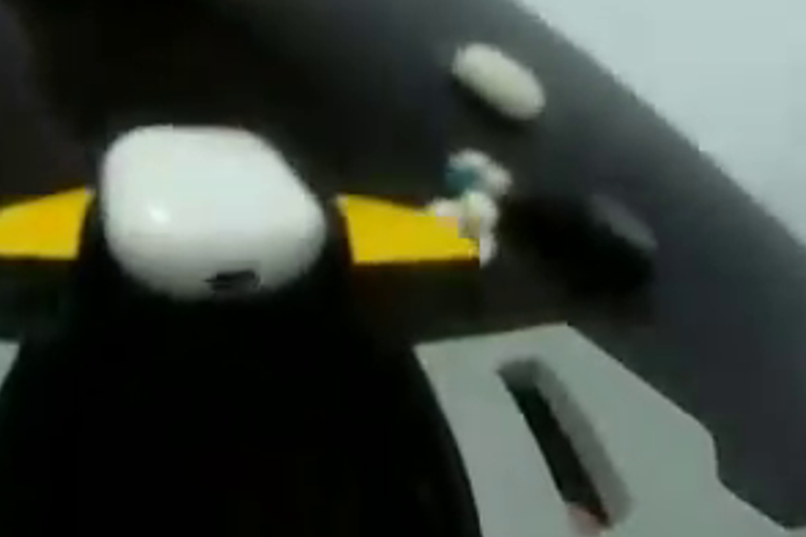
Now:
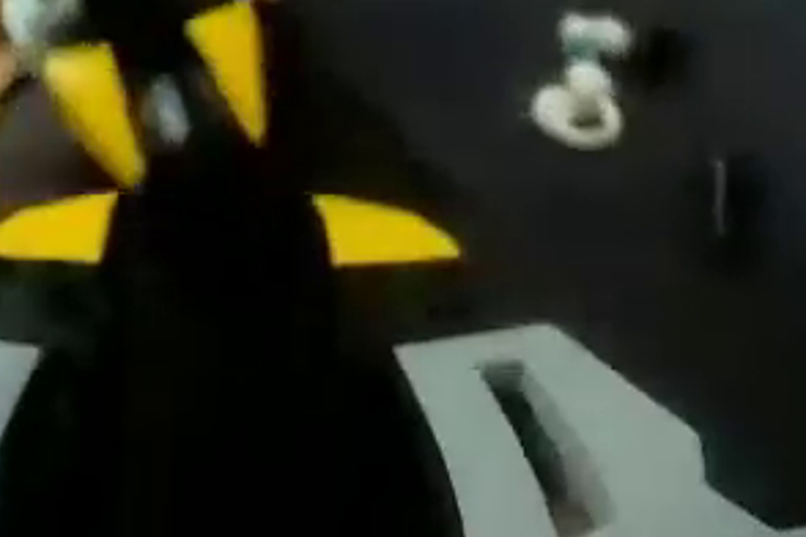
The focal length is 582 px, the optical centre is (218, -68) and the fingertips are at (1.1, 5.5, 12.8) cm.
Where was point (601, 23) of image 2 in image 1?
[491, 164]
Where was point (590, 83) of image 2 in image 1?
[478, 209]
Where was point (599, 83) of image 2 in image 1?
[484, 212]
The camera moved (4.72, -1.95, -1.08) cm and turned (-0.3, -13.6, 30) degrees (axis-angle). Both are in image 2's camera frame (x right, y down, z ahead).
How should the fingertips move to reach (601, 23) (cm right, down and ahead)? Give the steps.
Match in image 1: (491, 164)
Lens distortion: large, but it mostly cancels out here
With the camera's turn undone = (491, 164) rotated by (0.3, 13.6, -30) degrees = (779, -35)
Parallax in x = 779 - 601 = 178 px
Pixels from centre = 779 - 218 = 561 px
Depth = (focal length · move right - pixels from centre · move ahead) / parallax = (582 · 4.72 - 561 · (-1.08)) / 178 = (2747.04 - (-605.88)) / 178 = 3352.92 / 178 = 18.8 cm
Right of the camera ≈ 14.8 cm
Down from the camera ≈ 3.5 cm
From the fingertips = (right, down, depth) - fingertips = (14.8, 3.5, 18.8) - (1.1, 5.5, 12.8) = (13.7, -2.0, 6.0) cm
If I closed now, would that point be between the fingertips? no
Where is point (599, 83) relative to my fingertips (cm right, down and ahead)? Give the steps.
Match in image 1: (484, 212)
Lens distortion: too large to triangulate
Estimated depth ≈ 14.9 cm
Right of the camera ≈ 11.9 cm
Down from the camera ≈ 4.7 cm
From the fingertips = (right, down, depth) - fingertips = (11.9, 4.7, 14.9) - (1.1, 5.5, 12.8) = (10.8, -0.8, 2.1) cm
If I closed now, would that point be between the fingertips? no
